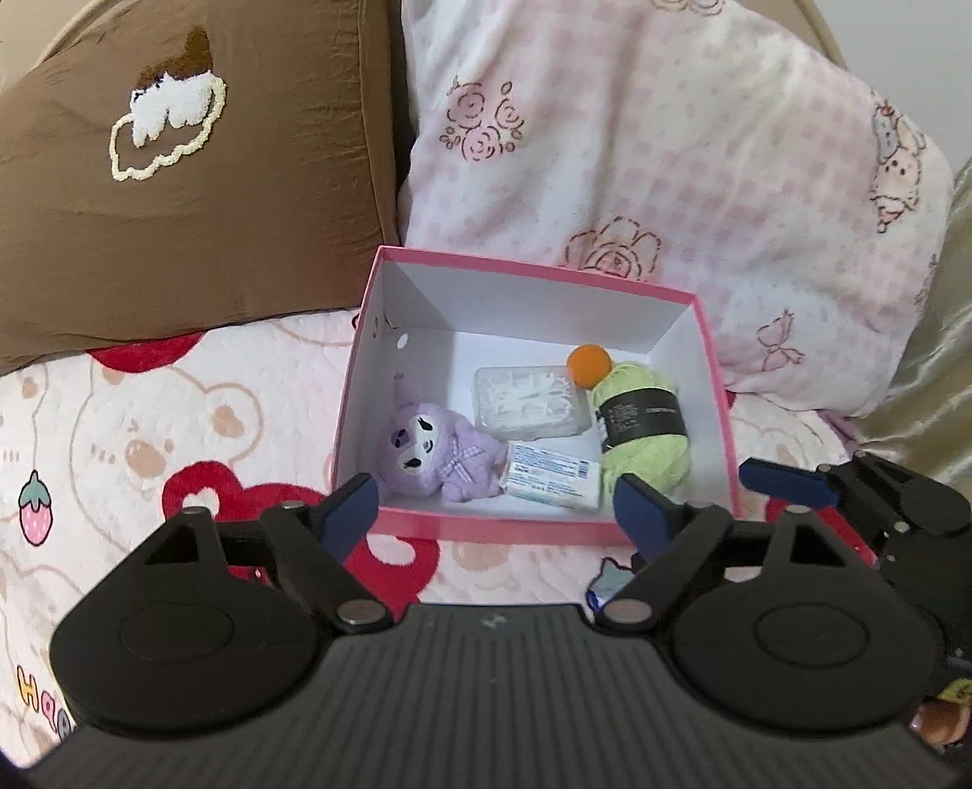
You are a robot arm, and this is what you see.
After a top-bottom mirror of this image, would the green yarn skein sit in the right or left half?

right

With pixel columns counted from the left edge, is the brown pillow at (177, 164)'s column minus the centre column positive or negative?

negative

If the box drawn around the green yarn skein is expanded until it covers the purple plush toy too, which vertical edge of the box stays where it was, the left or right one?

right

